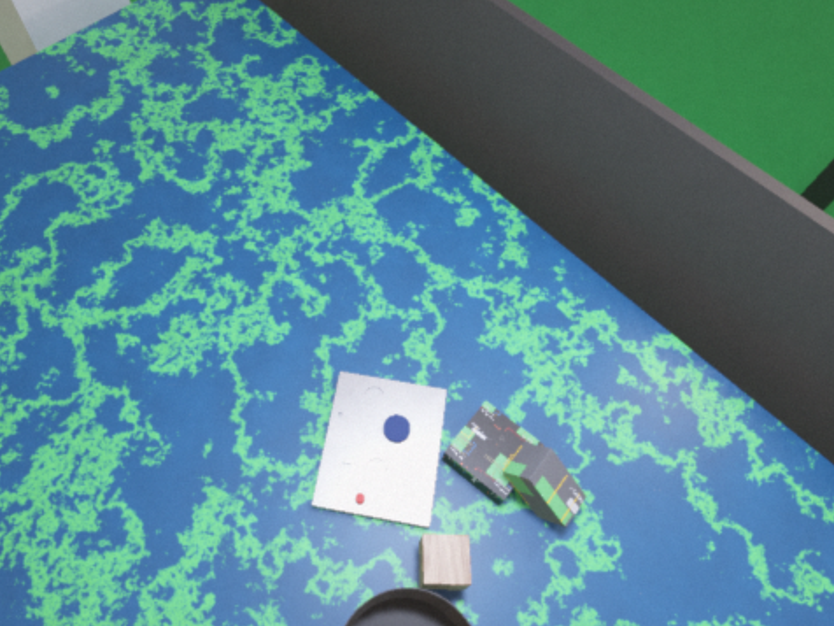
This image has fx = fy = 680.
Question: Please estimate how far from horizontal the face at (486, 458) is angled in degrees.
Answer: ~0 deg

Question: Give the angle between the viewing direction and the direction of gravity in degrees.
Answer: ~28 deg

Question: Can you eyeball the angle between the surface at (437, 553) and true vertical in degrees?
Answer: ~90 deg

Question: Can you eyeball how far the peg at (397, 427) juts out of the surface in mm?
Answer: ~9 millimetres

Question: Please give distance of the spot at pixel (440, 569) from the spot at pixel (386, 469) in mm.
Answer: ~144 millimetres

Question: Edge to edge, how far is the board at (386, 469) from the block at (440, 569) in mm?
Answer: ~15 millimetres

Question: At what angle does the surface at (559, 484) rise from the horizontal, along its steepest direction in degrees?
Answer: ~39 deg

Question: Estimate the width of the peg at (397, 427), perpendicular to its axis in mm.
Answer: ~37 millimetres

